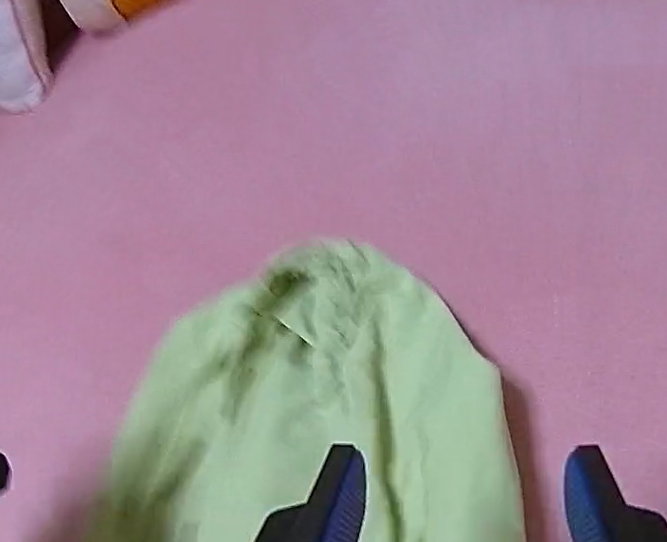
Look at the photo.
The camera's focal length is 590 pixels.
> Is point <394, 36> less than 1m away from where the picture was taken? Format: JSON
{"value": true}
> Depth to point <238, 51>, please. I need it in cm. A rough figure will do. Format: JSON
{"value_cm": 60}
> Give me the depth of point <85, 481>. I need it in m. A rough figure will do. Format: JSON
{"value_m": 0.34}
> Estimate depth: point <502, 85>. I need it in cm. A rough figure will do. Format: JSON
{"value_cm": 38}
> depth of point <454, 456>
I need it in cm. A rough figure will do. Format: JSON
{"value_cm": 21}
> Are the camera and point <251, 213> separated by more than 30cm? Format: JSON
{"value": true}
